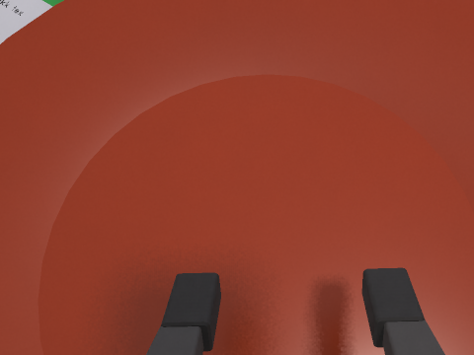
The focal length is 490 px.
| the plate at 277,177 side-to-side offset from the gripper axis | Left by 0.3 centimeters |
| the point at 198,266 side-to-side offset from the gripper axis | Left by 3.0 centimeters |
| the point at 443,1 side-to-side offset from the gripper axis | Right by 6.0 centimeters |
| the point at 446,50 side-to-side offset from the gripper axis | Right by 6.0 centimeters |
